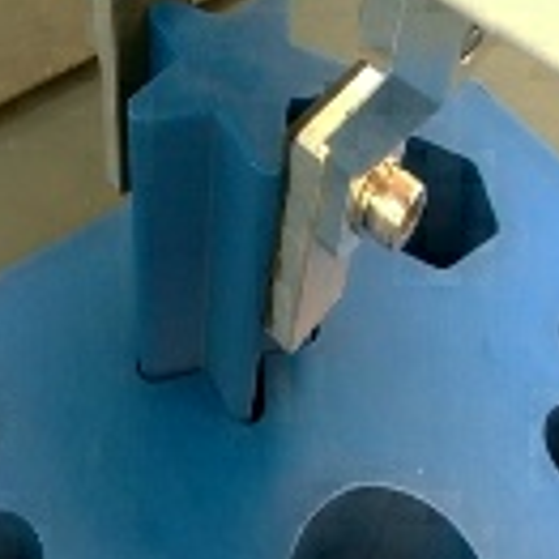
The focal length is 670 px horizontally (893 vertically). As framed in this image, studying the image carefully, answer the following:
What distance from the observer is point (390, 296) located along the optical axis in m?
0.184

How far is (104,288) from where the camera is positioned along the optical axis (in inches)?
6.76

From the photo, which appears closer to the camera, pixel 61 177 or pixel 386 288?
pixel 386 288

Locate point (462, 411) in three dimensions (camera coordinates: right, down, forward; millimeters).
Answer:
(43, 24, 166)

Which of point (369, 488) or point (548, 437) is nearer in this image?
point (369, 488)

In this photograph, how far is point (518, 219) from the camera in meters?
0.205

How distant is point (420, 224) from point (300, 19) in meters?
0.137

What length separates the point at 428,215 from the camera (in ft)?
0.767

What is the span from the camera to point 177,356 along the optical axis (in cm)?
15.3

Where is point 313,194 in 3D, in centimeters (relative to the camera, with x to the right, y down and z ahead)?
(0.5, -1.0, 11.5)

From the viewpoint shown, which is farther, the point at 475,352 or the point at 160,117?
the point at 475,352

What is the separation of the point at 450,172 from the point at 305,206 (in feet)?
0.385

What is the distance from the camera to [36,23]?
0.281 meters

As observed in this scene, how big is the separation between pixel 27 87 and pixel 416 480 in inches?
8.28

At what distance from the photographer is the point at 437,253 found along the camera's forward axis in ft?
0.778

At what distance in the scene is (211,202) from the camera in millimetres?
130

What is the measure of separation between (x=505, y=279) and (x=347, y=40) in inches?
6.62

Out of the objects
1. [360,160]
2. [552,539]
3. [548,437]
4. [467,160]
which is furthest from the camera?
[467,160]

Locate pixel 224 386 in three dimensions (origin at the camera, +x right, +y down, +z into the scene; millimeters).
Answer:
(-13, 18, 152)

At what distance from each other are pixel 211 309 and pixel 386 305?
0.056 m

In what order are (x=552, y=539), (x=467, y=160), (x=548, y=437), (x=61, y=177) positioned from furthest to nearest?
(x=61, y=177) → (x=467, y=160) → (x=548, y=437) → (x=552, y=539)

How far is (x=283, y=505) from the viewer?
14.5cm

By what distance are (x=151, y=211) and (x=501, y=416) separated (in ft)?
0.304
